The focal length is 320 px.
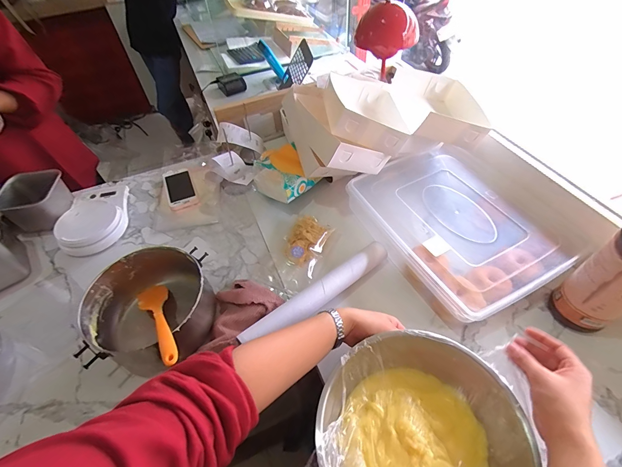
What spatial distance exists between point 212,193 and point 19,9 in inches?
61.90

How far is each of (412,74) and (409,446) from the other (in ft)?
2.252

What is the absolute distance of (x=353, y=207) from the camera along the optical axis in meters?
0.680

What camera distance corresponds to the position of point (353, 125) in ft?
1.847

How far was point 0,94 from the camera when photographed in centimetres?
72.9

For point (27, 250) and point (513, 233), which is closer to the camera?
point (513, 233)

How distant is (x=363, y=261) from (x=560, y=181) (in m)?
0.389

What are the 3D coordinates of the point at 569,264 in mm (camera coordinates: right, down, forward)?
(417, 50, 510)

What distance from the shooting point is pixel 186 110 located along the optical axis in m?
1.935

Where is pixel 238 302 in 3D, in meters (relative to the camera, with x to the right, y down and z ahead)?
(-0.125, 0.118, 0.542)

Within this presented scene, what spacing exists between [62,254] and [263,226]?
1.408ft

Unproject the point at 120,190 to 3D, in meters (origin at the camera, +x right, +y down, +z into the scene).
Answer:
(-0.468, -0.106, 0.775)

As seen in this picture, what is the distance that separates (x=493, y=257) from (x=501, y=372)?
0.636 ft

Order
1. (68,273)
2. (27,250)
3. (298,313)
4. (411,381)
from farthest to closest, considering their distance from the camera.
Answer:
(27,250) → (68,273) → (298,313) → (411,381)

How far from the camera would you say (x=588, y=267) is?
46.3cm

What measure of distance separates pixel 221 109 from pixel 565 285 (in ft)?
2.539

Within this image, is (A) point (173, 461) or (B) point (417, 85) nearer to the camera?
(A) point (173, 461)

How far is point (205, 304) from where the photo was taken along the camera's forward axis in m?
0.522

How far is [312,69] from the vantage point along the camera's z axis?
43.38 inches

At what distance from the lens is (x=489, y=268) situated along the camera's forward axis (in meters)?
0.539

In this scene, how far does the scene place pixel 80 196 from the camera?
30.36 inches

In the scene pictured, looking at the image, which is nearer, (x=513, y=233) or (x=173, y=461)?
(x=173, y=461)

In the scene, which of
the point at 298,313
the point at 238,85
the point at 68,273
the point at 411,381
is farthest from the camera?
the point at 238,85
